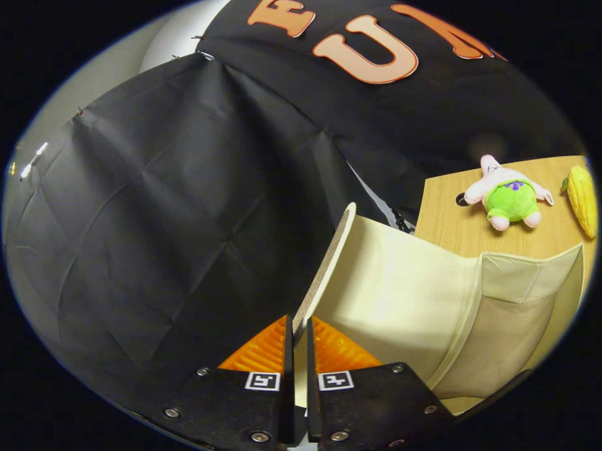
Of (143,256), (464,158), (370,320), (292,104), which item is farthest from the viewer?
(292,104)

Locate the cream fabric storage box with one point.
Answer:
(458, 301)

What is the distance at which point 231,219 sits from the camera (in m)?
0.602

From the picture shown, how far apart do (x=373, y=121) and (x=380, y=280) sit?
71.1 centimetres

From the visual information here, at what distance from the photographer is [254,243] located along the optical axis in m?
0.634

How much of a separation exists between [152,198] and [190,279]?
0.957 feet

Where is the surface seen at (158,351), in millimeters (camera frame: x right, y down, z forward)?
(-425, 422, 383)

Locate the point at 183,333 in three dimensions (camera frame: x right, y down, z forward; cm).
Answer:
(-34.5, 35.8, 44.8)

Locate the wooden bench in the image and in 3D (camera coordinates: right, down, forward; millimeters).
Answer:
(450, 219), at (396, -23, 441)

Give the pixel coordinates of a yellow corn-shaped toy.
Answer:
(583, 197)

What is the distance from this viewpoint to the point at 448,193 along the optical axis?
1.668 ft

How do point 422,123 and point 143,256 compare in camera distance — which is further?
point 422,123

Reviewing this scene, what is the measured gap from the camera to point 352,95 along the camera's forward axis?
58.7cm

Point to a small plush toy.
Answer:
(507,195)

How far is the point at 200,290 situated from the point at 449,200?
0.784 m

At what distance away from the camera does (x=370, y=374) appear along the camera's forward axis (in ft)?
0.197

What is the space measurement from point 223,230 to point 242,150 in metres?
0.321

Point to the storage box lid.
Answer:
[326, 276]

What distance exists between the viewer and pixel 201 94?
58.3cm

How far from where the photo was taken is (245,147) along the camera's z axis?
64.9 centimetres

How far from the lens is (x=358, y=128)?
0.696 metres

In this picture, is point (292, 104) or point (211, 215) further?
point (292, 104)
